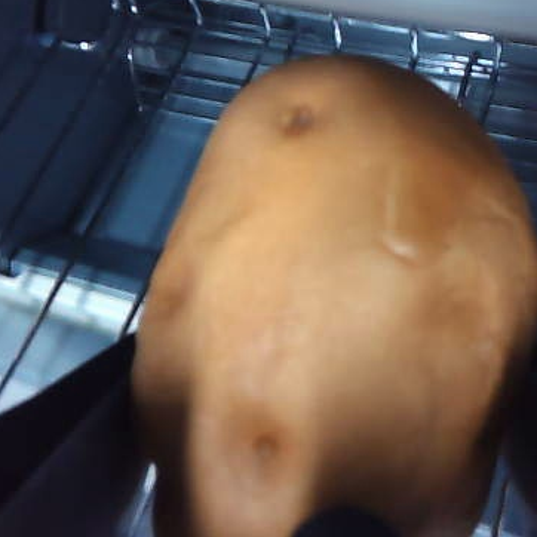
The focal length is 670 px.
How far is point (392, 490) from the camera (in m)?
0.079
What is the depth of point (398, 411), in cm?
8.0
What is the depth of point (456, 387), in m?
0.083
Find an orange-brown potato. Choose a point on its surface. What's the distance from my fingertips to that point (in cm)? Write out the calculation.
Where the fingertips would meet: at (334, 333), depth ≈ 13.4 cm
Orange-brown potato: at (344, 303), depth ≈ 7.9 cm
Forward = object depth - fingertip depth = 7.9 - 13.4 = -5.5 cm
Right of the fingertips ≈ 0.1 cm
Down from the fingertips ≈ -1.4 cm
Total distance = √(forward² + right² + down²) = √((-5.5)² + 0.1² + (-1.4)²) = 5.7 cm
